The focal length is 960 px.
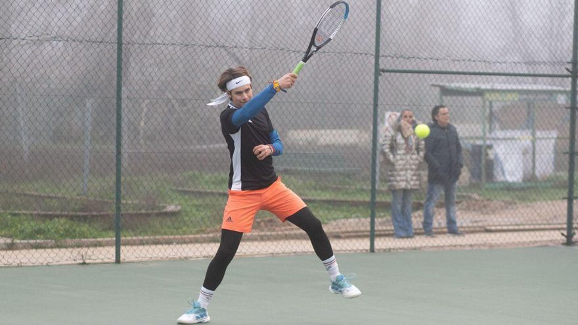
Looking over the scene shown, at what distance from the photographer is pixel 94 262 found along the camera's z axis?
338 inches

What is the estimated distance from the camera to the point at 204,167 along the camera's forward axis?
41.7 feet

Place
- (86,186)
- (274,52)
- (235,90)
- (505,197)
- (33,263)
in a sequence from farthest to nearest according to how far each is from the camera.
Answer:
1. (505,197)
2. (86,186)
3. (274,52)
4. (33,263)
5. (235,90)

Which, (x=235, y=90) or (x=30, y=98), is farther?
(x=30, y=98)

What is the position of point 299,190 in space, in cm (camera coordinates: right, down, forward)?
(16, 40, 1402)

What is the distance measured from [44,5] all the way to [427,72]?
4106 millimetres

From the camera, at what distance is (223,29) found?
1063 cm

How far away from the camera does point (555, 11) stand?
12.3 meters

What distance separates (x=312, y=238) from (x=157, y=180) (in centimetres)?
685

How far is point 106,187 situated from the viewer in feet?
40.8

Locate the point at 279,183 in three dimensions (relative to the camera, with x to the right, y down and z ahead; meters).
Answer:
(-0.06, 0.13, 6.00)

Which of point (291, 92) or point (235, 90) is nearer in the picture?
point (235, 90)

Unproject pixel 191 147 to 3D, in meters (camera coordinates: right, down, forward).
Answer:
(-1.27, -0.20, 12.54)

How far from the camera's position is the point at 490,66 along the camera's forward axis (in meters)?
15.0

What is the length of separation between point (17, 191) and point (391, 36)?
4922 millimetres

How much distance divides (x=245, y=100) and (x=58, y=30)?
5346 millimetres

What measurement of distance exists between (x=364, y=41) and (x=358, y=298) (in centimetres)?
610

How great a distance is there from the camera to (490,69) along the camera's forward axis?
606 inches

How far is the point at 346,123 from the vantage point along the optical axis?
12.9m

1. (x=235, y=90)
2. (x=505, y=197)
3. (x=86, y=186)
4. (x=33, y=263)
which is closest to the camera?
(x=235, y=90)

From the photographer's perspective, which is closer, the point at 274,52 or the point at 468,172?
the point at 274,52

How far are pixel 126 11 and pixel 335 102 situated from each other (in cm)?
282

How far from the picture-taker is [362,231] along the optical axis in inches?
438
